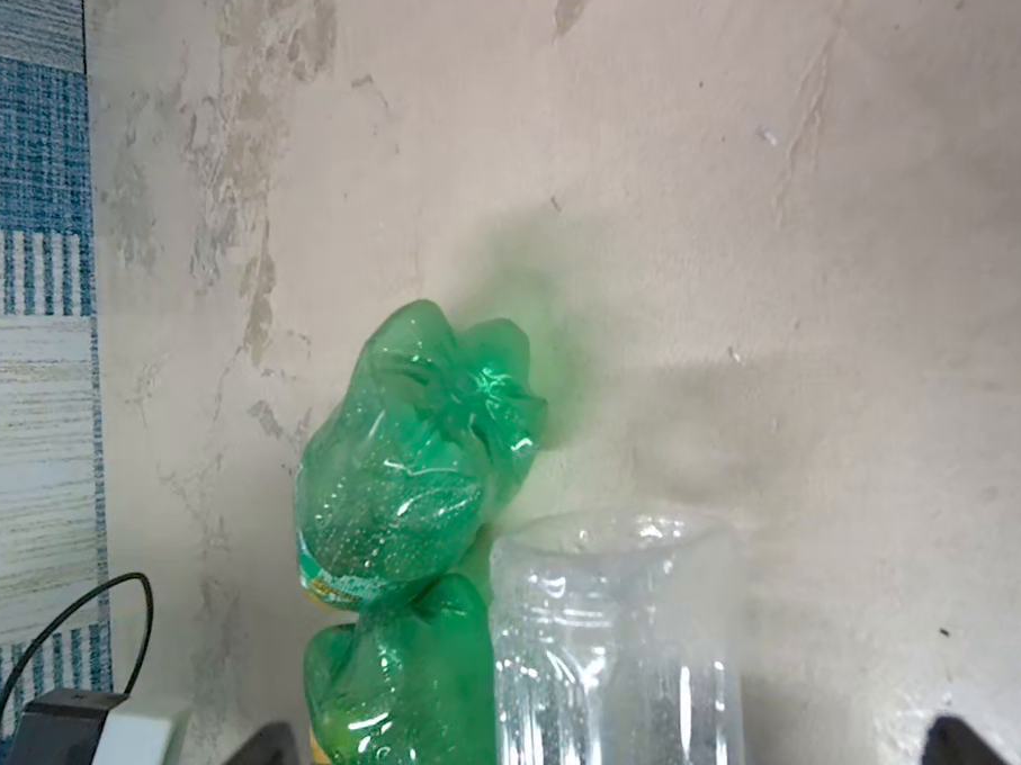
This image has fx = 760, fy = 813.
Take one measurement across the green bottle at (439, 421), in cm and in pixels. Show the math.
True size ≈ 10.5 cm
Edges: (333, 606), (497, 320)
Size in pixels = sqrt((497 - 333)^2 + (606 - 320)^2) = 330 px
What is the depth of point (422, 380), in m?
0.203
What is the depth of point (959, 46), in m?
0.160
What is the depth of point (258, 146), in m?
0.401
